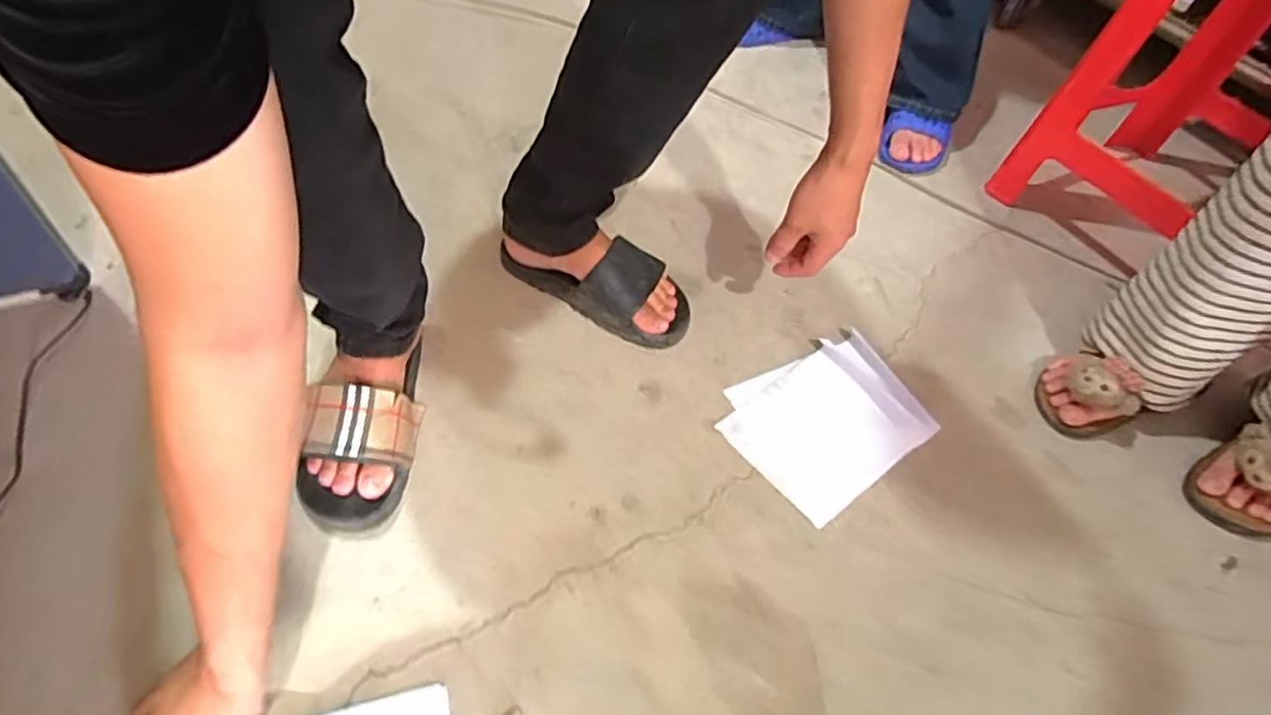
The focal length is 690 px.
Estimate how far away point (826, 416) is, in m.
0.737
